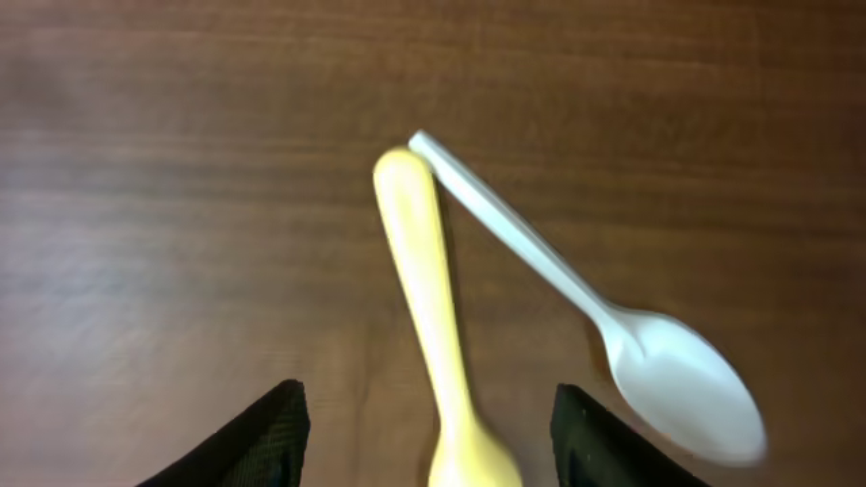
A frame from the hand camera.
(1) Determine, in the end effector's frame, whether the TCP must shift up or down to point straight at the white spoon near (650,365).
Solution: Down.
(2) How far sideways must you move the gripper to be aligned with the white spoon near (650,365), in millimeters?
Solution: 85mm to the right.
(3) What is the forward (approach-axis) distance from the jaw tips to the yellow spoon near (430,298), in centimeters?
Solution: 7.2cm.
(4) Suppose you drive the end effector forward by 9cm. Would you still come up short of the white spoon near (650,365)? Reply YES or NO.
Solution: NO.
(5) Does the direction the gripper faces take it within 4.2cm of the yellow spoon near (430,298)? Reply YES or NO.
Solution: YES.
